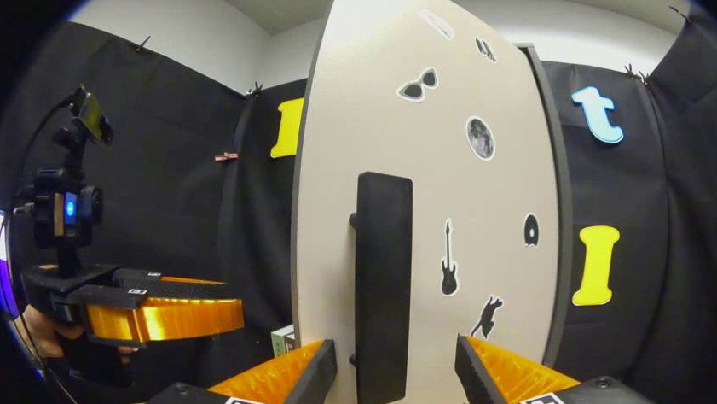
camera range gap point (250, 170) over point (486, 64):
84 cm.
spatial distance point (501, 278) to the black vertical handle located at (384, 288):
15 cm.
depth offset point (202, 60) relative to point (309, 276):
110 cm.
point-to-point distance point (202, 60)–point (451, 87):
168 cm.
